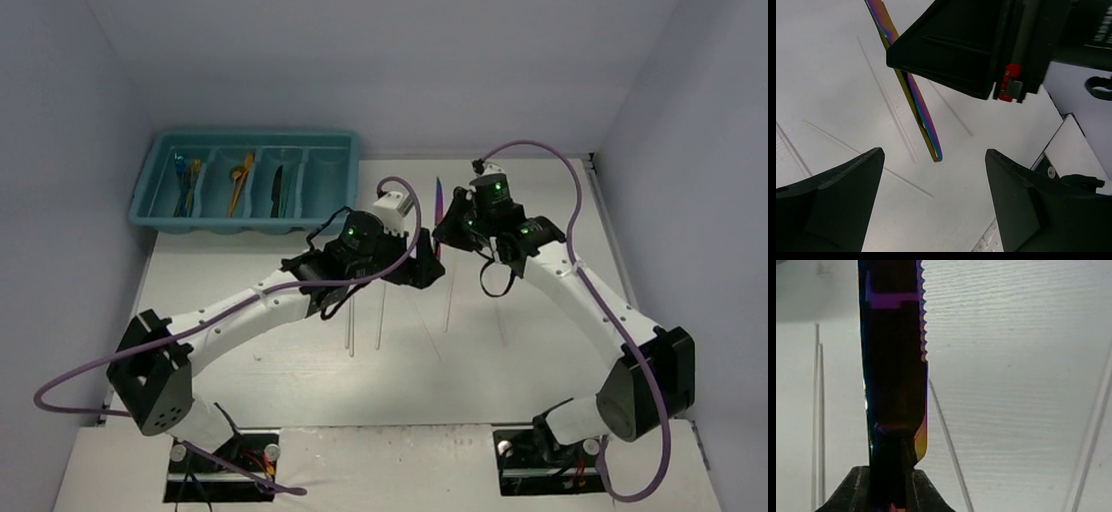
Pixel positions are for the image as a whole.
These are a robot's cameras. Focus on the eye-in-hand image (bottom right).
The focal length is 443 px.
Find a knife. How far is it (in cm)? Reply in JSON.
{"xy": [894, 317], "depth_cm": 12.8}
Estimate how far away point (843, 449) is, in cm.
38.8
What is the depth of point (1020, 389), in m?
0.31
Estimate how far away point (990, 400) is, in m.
0.32
